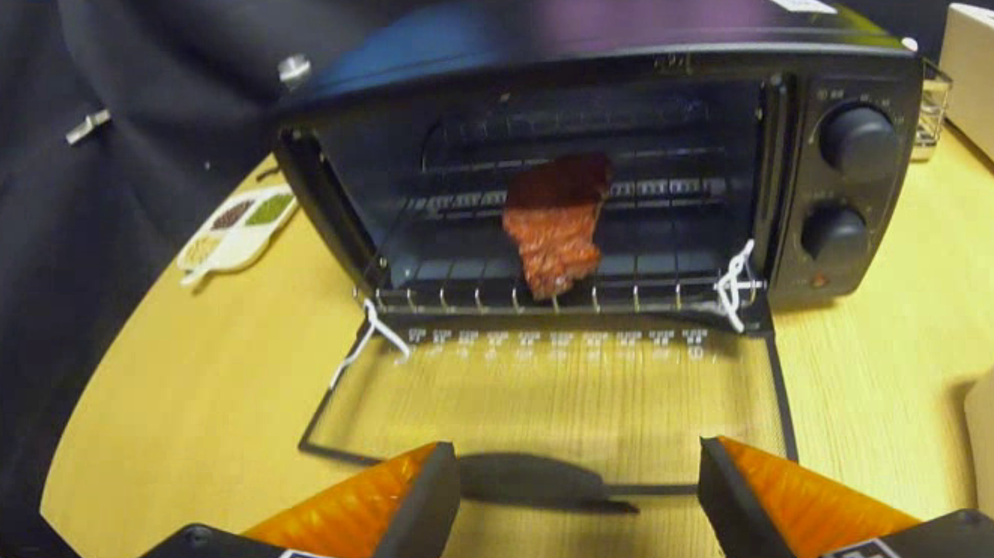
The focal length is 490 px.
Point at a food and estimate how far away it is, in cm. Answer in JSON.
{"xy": [557, 224], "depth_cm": 27.0}
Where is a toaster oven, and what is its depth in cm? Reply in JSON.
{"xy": [602, 157], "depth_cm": 32.9}
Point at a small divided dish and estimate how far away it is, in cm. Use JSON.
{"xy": [238, 232], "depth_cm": 47.2}
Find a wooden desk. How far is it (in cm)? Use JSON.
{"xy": [948, 292], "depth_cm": 27.6}
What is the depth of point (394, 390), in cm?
29.9
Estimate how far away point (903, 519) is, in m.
0.078
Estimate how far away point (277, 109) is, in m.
0.222
